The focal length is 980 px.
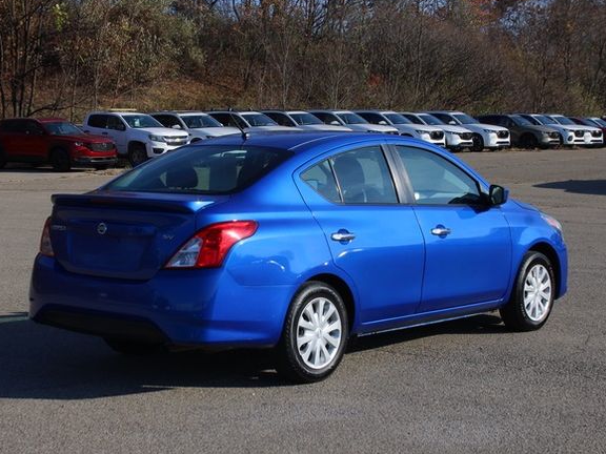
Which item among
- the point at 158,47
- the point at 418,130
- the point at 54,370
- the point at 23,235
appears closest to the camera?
the point at 54,370

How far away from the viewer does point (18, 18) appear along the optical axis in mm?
37268

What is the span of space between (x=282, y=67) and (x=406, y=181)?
42931 millimetres

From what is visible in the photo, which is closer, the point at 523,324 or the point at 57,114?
the point at 523,324

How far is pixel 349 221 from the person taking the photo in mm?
6457

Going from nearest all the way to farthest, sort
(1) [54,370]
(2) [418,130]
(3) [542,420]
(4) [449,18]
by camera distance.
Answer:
(3) [542,420] < (1) [54,370] < (2) [418,130] < (4) [449,18]

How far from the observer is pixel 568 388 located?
20.5 feet

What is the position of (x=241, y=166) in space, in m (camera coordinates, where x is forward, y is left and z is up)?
(6.50, 0.41, 0.40)

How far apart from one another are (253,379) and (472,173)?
2471mm

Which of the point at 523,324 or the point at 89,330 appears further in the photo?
the point at 523,324

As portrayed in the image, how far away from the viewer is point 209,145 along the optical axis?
22.8 feet

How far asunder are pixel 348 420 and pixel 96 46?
116ft

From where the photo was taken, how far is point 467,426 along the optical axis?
5.46 meters

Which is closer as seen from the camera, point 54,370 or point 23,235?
point 54,370

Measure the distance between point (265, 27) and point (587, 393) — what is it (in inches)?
1951

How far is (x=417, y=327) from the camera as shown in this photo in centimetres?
788

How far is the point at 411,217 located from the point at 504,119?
40924mm

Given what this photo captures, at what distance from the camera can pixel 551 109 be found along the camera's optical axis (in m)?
61.4

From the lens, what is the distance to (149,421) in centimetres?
546

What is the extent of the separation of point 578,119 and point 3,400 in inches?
1912

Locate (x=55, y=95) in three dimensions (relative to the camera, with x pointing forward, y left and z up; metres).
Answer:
(42.47, 10.74, 5.72)

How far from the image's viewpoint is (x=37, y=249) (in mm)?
12282

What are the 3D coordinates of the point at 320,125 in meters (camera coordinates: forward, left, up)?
(35.83, -0.63, 3.70)
